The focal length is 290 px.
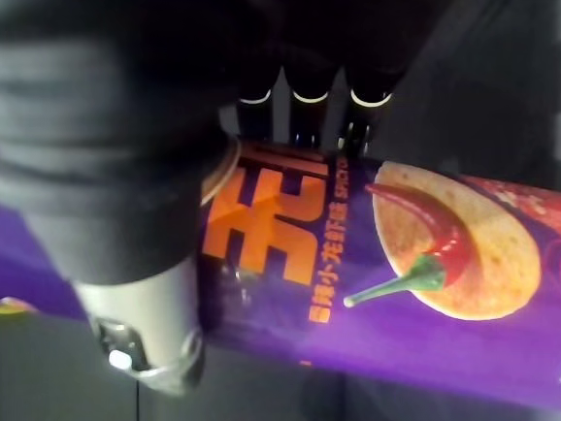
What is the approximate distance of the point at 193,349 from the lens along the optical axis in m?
0.078

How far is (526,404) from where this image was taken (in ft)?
0.305

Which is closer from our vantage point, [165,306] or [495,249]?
[165,306]

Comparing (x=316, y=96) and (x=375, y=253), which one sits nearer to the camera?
(x=375, y=253)

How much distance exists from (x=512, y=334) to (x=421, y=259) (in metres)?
0.032

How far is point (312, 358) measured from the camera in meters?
0.088

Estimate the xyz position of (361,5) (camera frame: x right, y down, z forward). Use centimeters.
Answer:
(1.7, -4.2, 6.1)

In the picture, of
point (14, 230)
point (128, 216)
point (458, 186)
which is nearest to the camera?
point (128, 216)

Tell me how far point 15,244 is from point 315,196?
91mm

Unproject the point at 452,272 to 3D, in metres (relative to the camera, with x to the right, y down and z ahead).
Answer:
(0.050, 0.018, 0.087)

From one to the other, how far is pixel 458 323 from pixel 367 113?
76 millimetres

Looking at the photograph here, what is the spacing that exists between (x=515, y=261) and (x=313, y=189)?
6.3 cm

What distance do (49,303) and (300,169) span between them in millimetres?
91

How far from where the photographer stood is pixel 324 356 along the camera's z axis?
8.7 cm

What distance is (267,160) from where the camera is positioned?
9.9cm

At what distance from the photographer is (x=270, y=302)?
83 millimetres

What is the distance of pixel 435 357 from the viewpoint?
8.6 cm

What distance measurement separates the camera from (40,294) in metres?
0.087

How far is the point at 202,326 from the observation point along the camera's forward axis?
8.4 centimetres

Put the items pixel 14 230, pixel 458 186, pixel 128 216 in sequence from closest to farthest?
pixel 128 216 < pixel 14 230 < pixel 458 186

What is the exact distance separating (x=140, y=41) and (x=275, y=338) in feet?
0.253

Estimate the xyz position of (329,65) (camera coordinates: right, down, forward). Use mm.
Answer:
(15, -43, 89)

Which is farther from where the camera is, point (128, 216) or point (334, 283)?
point (334, 283)
